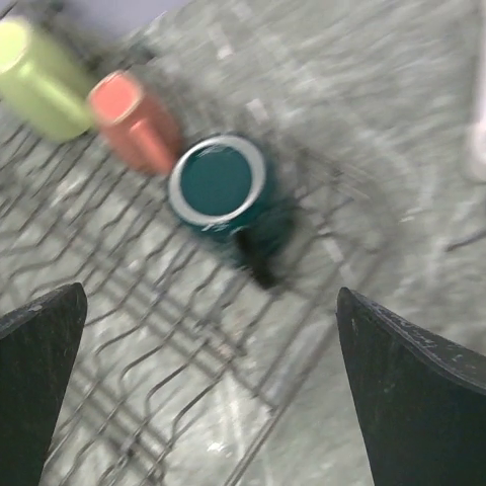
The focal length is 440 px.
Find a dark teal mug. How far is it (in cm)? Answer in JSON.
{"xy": [230, 201], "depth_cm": 31.5}
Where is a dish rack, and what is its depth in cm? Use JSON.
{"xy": [0, 215], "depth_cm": 47.3}
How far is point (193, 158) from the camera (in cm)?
33.2
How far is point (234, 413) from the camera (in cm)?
37.0
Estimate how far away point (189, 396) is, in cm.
38.1
